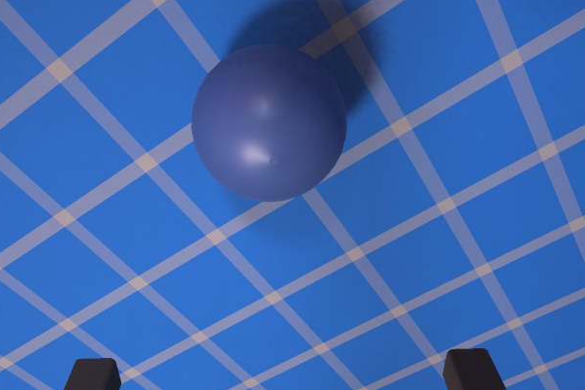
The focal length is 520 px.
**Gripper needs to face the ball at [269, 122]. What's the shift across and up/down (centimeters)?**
left 0.3; up 2.7

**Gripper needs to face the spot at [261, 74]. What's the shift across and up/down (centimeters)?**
left 0.6; up 4.2

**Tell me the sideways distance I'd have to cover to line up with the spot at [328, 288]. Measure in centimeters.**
right 3.4

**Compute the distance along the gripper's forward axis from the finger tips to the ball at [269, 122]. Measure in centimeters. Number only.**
9.3

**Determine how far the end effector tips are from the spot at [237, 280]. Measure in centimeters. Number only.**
19.3

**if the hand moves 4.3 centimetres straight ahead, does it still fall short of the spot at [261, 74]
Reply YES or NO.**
YES

